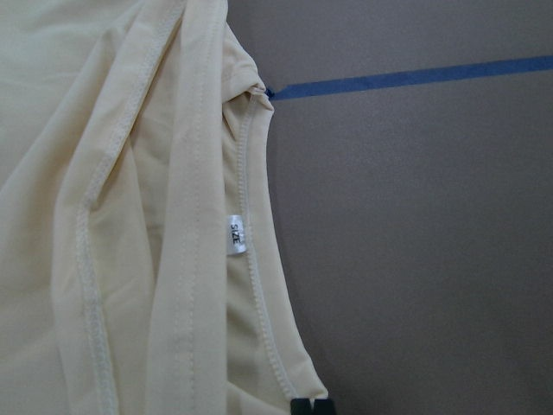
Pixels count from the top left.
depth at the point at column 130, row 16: 25.4 cm
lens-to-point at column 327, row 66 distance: 24.2 cm
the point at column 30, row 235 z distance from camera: 19.8 cm
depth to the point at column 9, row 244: 19.4 cm
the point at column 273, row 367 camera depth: 17.3 cm
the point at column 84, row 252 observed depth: 18.9 cm
